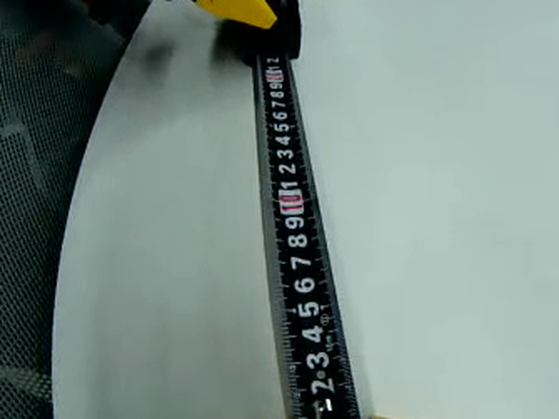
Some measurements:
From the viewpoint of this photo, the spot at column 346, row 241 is 16 centimeters away.
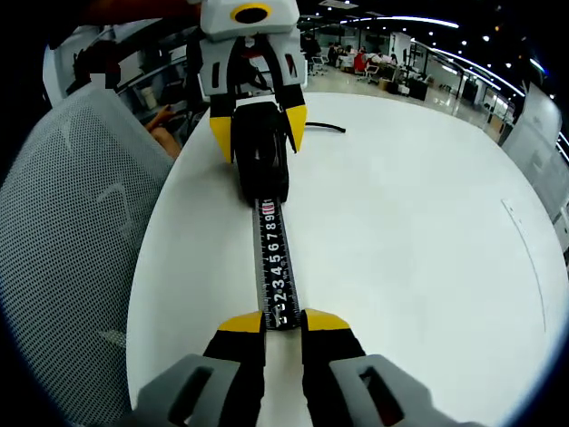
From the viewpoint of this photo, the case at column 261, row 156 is 15 centimeters away.
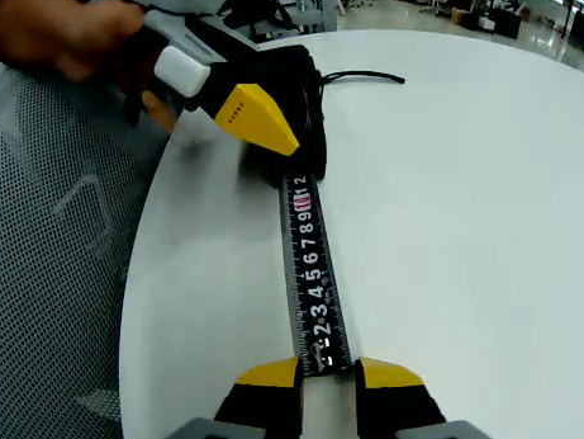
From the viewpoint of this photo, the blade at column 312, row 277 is 13 centimeters away.
